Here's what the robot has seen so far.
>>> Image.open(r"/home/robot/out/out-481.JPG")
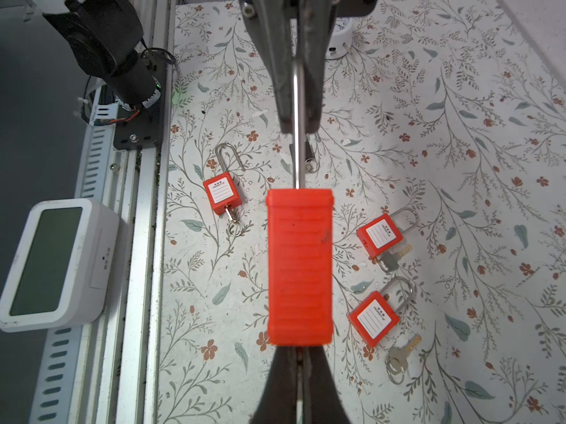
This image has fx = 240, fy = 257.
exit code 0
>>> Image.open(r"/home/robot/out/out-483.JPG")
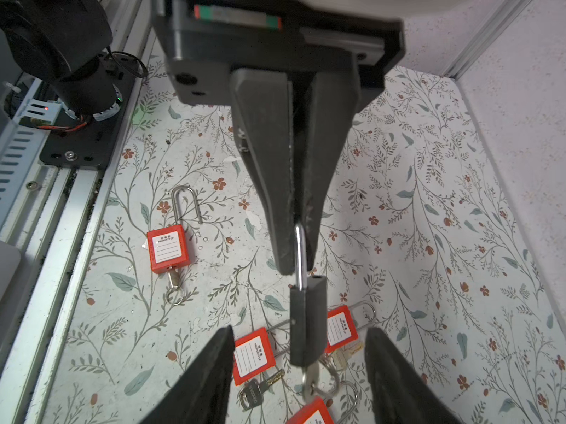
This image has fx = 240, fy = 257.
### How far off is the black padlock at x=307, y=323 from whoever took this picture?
about 97 mm

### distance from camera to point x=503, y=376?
about 324 mm

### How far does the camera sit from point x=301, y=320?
about 97 mm

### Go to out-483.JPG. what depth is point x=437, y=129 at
about 500 mm

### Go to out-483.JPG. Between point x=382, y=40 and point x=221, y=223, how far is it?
about 280 mm

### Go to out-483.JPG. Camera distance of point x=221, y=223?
about 335 mm

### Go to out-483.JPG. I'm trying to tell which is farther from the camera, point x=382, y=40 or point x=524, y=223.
point x=524, y=223

